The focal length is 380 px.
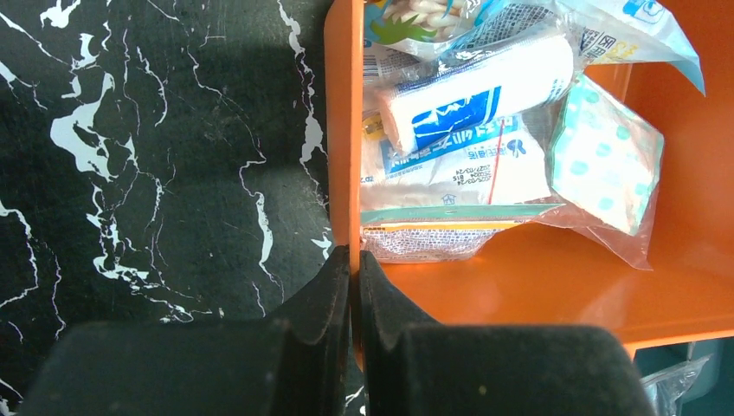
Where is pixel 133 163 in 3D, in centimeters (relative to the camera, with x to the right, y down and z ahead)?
(-12.9, -2.7, 21.1)

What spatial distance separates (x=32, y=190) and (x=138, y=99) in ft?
0.26

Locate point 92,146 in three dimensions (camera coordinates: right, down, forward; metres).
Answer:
(-0.148, -0.036, 0.205)

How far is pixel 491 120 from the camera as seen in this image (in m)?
0.16

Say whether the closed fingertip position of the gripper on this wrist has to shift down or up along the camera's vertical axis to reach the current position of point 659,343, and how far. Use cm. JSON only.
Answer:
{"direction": "down", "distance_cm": 4.1}

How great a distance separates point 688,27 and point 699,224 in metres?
0.11

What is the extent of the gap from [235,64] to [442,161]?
126 mm

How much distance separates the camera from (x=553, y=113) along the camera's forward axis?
0.617 ft

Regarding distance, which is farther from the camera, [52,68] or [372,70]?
[52,68]

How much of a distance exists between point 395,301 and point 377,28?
123 mm

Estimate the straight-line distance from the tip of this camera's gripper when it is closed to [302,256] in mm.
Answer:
110

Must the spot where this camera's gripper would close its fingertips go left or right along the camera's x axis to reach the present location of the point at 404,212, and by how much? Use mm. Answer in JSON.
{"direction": "right", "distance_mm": 22}

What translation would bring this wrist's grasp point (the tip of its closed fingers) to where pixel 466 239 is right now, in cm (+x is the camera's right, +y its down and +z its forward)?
(5.2, -0.5, 2.7)

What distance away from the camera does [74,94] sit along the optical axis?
0.637 ft

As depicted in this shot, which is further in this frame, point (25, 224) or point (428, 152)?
point (25, 224)

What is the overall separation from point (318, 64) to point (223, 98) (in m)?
0.06

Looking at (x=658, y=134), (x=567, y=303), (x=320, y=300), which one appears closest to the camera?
(x=320, y=300)

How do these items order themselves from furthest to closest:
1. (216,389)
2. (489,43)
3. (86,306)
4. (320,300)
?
(86,306) → (489,43) → (320,300) → (216,389)

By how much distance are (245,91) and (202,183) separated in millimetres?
60

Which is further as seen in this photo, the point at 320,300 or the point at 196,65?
the point at 196,65

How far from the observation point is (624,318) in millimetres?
177

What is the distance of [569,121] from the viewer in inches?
7.31

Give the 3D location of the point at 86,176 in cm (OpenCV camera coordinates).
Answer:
(-15.5, -2.0, 20.9)

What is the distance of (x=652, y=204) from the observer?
8.44 inches

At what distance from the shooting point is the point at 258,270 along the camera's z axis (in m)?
0.25

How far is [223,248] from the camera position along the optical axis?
240 millimetres

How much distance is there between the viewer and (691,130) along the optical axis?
7.98 inches
